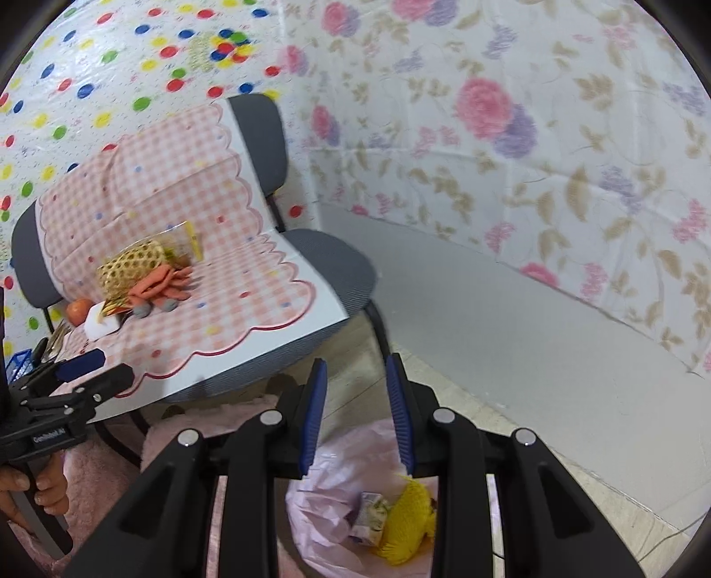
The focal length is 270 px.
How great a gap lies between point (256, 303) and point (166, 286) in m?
0.190

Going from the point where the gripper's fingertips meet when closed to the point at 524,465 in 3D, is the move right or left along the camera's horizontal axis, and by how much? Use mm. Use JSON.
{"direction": "right", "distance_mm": 43}

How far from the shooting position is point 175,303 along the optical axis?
0.358 meters

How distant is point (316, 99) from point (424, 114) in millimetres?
394

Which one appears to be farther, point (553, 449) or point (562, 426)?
point (553, 449)

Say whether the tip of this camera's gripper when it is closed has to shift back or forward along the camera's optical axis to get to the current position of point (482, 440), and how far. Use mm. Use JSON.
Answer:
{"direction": "back", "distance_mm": 64}

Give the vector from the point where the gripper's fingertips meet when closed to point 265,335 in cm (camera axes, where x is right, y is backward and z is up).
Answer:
(-9.9, -15.9, -0.3)

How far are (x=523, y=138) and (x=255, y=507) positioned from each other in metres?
0.478

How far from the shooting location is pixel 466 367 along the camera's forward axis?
0.663 metres

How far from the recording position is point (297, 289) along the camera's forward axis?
0.343 meters

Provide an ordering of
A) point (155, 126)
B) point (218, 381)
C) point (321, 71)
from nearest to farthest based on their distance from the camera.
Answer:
point (218, 381), point (155, 126), point (321, 71)

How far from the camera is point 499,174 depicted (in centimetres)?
37.2

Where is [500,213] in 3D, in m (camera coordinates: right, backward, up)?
(0.250, -0.407, 0.150)

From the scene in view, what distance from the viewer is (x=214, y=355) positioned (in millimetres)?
272

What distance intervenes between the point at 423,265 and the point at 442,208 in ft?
0.532

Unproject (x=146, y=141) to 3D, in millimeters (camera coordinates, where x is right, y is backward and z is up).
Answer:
(-458, -392, 350)

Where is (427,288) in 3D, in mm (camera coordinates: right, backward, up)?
(179, -660, 29)

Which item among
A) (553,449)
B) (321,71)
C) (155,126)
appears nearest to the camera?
(155,126)

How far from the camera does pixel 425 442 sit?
6.9 cm

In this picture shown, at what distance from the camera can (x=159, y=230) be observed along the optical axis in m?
0.467

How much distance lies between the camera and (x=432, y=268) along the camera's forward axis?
614mm

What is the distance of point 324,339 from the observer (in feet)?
1.003

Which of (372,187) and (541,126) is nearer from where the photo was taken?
(541,126)

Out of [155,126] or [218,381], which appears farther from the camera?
[155,126]

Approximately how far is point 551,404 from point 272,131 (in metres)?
0.862

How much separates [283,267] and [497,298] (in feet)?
1.329

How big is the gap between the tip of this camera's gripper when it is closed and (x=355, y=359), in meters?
0.750
